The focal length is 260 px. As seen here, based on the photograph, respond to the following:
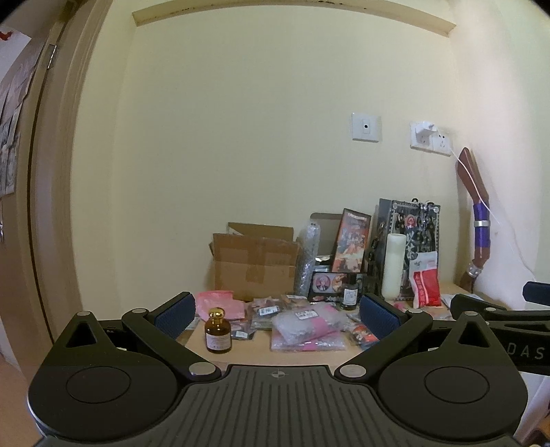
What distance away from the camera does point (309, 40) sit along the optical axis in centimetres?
62.6

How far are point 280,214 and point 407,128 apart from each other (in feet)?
1.597

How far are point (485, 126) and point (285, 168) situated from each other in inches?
27.20

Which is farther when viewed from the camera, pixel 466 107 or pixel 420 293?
pixel 466 107

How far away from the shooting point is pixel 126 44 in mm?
584

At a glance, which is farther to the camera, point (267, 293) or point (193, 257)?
point (193, 257)

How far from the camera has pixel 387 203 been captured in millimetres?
632

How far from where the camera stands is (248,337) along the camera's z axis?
17.95 inches

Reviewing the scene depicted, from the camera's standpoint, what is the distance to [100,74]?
0.517 meters

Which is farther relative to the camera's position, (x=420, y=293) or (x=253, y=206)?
(x=253, y=206)

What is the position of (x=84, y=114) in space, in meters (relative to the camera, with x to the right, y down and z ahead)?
(-0.549, -0.346, 0.503)

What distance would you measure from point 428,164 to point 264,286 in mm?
624

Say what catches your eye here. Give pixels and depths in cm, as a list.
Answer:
- cardboard box [254, 261]: 58.7 cm
- light wooden desk [240, 354]: 40.4 cm
- gold cap [216, 313]: 40.2 cm
- pink bubble-wrap packet [305, 325]: 41.1 cm

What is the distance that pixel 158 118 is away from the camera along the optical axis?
0.669 m

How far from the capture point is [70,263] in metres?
0.523

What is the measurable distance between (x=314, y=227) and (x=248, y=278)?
196 mm

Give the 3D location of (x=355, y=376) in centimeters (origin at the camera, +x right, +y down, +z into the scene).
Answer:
(2.0, 3.6, 5.7)

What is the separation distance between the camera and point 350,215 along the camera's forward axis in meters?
0.709
